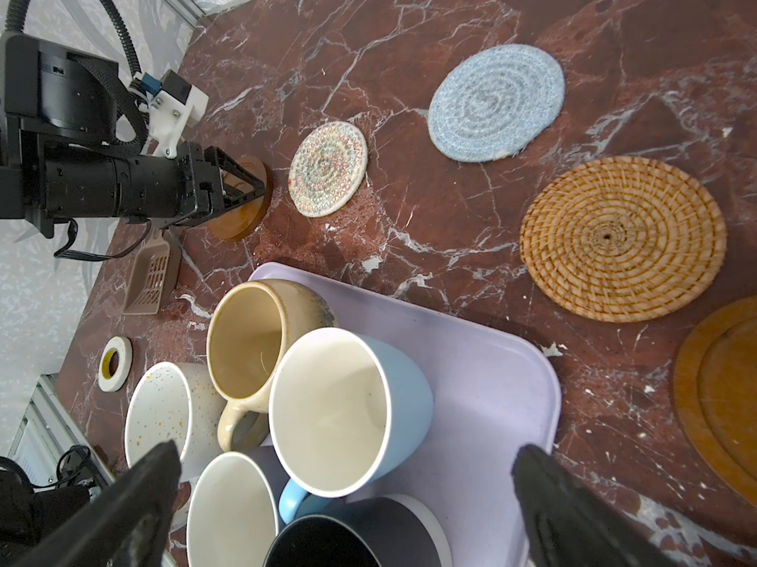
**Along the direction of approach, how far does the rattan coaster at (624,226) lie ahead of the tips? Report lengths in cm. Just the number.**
15.1

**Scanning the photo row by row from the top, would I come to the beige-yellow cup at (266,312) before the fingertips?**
yes

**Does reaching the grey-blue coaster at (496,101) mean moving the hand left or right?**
right

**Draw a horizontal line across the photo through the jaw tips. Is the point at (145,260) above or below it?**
above

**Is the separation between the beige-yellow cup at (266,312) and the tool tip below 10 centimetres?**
no

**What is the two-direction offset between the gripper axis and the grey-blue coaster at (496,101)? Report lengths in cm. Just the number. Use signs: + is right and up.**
[13.7, 6.6]

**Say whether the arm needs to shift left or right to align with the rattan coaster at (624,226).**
right

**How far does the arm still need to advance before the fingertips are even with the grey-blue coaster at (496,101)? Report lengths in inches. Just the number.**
10.3

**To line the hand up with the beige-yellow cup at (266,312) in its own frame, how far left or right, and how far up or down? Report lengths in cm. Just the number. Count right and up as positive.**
[-6.1, -8.9]

